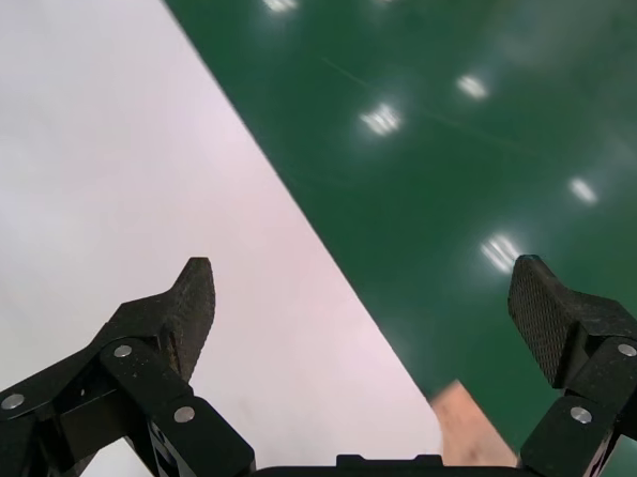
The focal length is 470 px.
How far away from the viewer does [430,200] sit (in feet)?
2.26

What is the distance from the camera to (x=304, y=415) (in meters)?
0.50

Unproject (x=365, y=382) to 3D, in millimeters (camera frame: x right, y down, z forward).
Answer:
(55, 167, 535)

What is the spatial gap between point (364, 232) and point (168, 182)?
263 mm

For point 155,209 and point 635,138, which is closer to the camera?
point 155,209

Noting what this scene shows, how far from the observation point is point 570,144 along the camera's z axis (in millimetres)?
822

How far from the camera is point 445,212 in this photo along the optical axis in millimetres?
686

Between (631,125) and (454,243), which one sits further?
(631,125)

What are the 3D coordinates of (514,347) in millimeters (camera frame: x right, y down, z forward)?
(259, 144, 604)

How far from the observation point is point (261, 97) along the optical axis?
0.71m

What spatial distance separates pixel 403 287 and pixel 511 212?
0.784ft

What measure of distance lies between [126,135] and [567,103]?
78.1 cm

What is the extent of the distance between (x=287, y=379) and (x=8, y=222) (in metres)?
0.35

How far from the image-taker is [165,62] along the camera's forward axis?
0.70 meters

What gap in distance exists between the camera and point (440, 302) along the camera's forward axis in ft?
2.01

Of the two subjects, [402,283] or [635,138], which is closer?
[402,283]

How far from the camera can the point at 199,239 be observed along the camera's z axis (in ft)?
1.87

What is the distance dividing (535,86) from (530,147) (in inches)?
6.51

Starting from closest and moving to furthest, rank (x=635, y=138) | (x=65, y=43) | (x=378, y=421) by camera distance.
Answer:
(x=378, y=421) → (x=65, y=43) → (x=635, y=138)

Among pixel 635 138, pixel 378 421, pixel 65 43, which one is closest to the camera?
pixel 378 421

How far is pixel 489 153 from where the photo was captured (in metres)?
0.77

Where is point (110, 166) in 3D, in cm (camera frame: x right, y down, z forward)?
(-25.8, -9.0, 59.1)

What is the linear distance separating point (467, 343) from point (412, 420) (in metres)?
0.13
